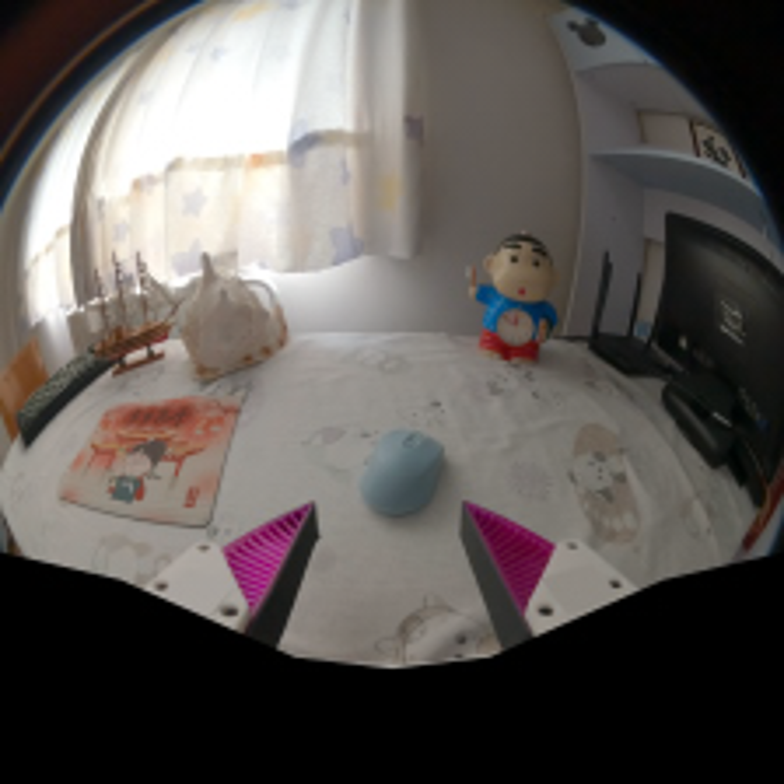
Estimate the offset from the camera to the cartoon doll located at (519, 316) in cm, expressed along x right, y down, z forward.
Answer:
(20.7, -12.0, 45.8)
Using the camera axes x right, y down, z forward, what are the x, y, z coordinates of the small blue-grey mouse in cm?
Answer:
(1.0, 6.6, 24.8)
